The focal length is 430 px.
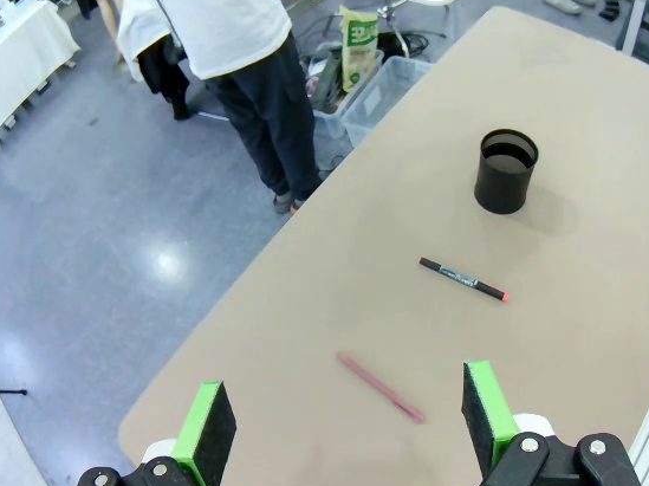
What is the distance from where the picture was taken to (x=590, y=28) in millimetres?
2205

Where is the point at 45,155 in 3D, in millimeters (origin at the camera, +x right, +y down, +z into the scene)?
(-2014, -647, 2601)

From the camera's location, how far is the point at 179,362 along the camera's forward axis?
59.2cm

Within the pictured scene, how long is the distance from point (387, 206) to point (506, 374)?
305mm

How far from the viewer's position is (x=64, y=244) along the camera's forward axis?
2090mm

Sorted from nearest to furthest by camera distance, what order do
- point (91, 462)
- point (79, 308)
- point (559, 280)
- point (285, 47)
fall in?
point (559, 280), point (285, 47), point (91, 462), point (79, 308)

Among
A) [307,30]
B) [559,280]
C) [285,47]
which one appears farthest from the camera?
[307,30]

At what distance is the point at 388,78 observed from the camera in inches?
77.77

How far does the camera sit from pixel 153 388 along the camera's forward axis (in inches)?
22.76

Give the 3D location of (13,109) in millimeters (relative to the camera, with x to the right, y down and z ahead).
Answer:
(-2733, -1197, 2940)

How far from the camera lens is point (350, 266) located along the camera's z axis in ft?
2.016

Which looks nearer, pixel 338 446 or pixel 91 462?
pixel 338 446

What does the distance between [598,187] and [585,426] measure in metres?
0.378

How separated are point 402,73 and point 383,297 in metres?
1.669

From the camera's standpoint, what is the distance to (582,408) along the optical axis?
44.6 cm

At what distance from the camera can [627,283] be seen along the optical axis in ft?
1.672

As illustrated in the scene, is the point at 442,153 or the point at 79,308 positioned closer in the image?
the point at 442,153

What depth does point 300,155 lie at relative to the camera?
1510mm

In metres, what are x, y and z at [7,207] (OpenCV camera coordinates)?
(-2.226, -0.272, 2.430)

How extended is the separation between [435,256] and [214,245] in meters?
1.413

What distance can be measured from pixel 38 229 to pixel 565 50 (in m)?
2.705

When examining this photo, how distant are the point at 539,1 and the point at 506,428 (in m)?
3.262

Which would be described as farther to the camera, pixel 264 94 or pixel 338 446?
pixel 264 94
